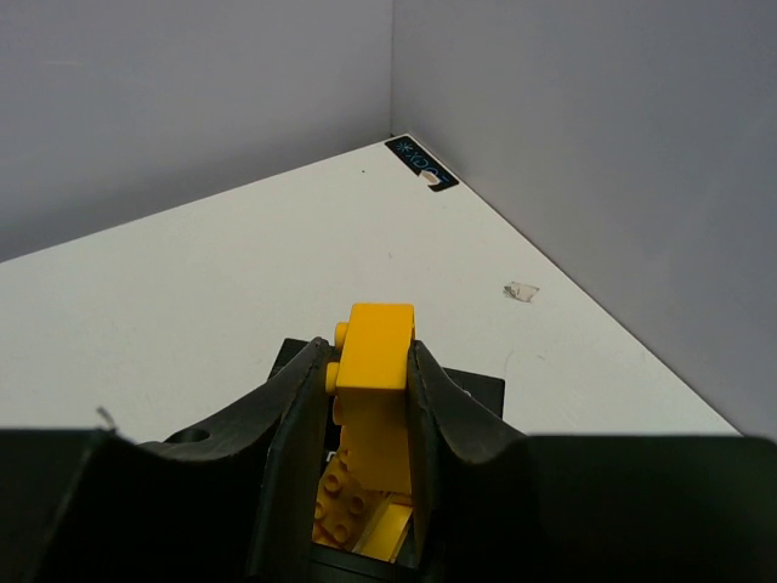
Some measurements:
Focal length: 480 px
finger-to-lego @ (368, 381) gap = 2.4 centimeters
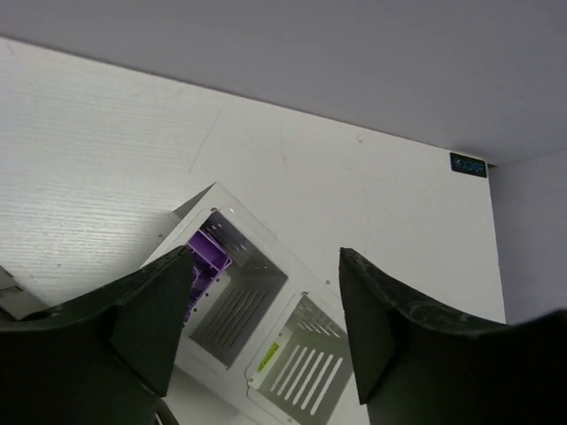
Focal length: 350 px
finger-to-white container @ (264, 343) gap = 11.4 centimeters
